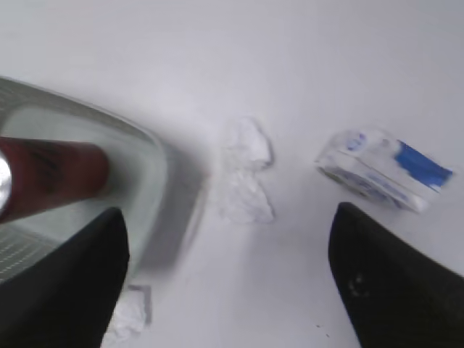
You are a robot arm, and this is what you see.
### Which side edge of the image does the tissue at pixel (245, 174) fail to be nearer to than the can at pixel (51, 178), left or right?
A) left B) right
A

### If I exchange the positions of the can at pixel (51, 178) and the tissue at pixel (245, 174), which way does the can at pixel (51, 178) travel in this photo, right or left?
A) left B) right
B

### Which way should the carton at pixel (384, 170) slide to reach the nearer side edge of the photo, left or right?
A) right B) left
A

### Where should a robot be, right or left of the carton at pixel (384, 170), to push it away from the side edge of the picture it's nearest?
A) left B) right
B

